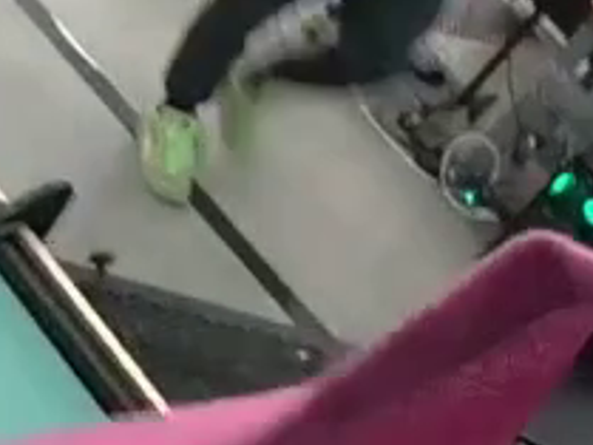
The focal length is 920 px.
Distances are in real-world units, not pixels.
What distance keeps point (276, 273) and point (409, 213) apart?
722 mm

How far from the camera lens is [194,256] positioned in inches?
92.98

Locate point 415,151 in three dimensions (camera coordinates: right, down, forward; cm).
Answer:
(43.4, -25.7, 331.3)

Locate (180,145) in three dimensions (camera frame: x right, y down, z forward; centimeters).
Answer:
(-27.8, -19.7, 249.2)

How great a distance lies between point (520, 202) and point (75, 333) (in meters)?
2.590

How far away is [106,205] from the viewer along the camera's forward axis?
233.2 centimetres

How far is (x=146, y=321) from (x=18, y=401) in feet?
1.428

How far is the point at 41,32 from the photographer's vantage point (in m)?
2.714

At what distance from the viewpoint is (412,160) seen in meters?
3.299

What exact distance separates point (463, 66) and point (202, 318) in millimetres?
2673

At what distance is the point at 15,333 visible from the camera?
0.677 meters

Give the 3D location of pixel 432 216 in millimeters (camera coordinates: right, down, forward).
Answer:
(462, -19, 3083)

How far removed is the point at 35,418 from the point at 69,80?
207.8 centimetres

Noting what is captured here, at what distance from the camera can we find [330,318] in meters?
2.411

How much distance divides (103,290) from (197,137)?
1524 mm

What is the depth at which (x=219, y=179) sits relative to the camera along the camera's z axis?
2603 millimetres

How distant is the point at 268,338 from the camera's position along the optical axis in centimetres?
116.5

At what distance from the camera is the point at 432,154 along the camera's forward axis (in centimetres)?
327.6
